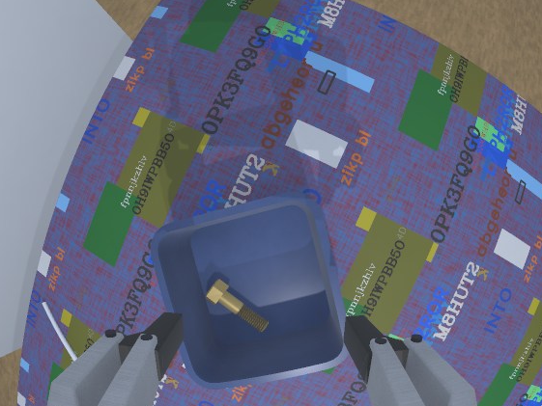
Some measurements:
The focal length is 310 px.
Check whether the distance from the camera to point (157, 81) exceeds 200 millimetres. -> yes
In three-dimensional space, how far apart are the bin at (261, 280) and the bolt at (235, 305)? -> roughly 3 centimetres
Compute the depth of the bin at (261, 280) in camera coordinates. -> It's roughly 26 centimetres from the lens.
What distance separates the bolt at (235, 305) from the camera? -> Its depth is about 25 centimetres.
